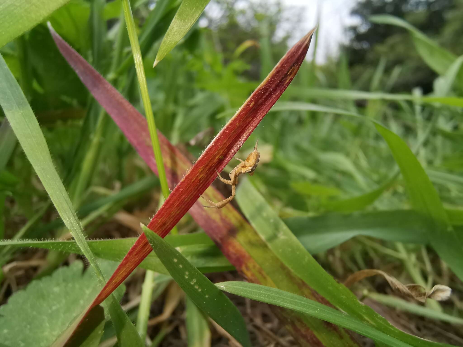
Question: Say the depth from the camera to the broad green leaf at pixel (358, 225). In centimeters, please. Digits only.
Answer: 9.7

